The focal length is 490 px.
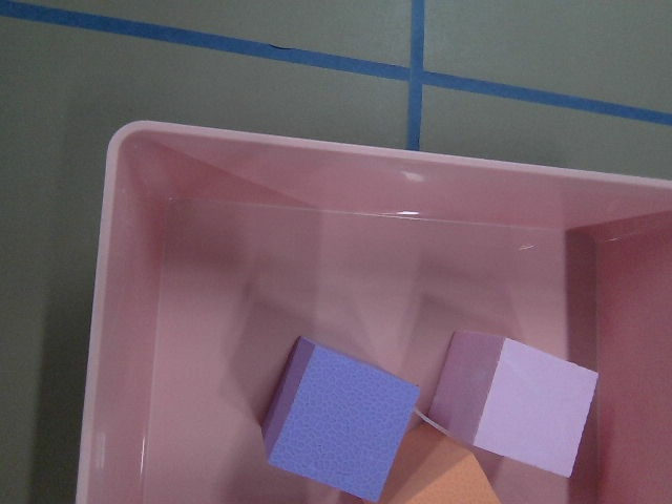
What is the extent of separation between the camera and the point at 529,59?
0.367m

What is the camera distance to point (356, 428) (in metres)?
0.245

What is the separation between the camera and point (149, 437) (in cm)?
28.7

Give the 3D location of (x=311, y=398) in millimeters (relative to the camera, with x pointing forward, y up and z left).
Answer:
(243, -72, 12)

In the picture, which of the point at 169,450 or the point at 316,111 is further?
the point at 316,111

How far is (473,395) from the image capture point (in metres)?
0.285

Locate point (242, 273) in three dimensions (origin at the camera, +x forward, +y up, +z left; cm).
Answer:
(30.6, -1.2, 5.9)

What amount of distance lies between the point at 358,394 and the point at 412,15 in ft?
0.874

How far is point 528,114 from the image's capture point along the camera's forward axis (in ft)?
1.187

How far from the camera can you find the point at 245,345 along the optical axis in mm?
303

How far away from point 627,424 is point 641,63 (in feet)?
0.914

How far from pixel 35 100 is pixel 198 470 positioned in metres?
0.243

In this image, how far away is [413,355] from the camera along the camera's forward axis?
326mm

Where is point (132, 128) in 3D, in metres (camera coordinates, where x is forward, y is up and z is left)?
(0.206, 0.053, 0.086)

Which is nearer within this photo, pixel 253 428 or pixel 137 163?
pixel 137 163

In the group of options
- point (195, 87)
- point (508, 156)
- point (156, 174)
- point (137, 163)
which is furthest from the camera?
point (508, 156)

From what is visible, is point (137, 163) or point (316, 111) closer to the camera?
point (137, 163)

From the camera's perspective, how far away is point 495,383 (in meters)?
0.272

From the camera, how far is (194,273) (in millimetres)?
301

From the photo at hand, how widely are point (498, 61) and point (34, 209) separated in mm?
328

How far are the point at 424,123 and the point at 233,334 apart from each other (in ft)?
0.637

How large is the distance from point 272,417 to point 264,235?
0.111 metres

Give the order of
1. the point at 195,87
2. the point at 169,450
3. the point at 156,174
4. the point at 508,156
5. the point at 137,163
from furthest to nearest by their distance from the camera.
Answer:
the point at 508,156 → the point at 195,87 → the point at 169,450 → the point at 156,174 → the point at 137,163
